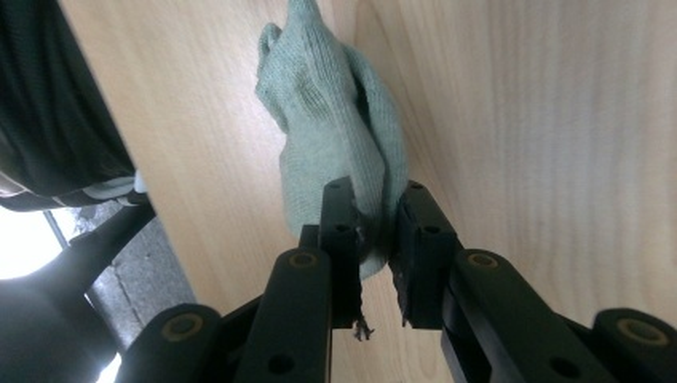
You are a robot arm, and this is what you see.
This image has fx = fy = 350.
Of pixel column 382, row 337 and pixel column 588, row 21, the camera is farther from pixel column 382, row 337.
Of pixel column 388, row 43 and pixel column 277, row 302, the camera is farther from pixel column 388, row 43.
Of pixel column 307, row 240 and pixel column 561, row 110, the camera is farther from pixel column 561, row 110.
The range from the camera to pixel column 160, row 104 is 15.8 cm.
Straight-line distance, pixel column 277, row 302 to pixel column 160, row 104: 13.4 cm.
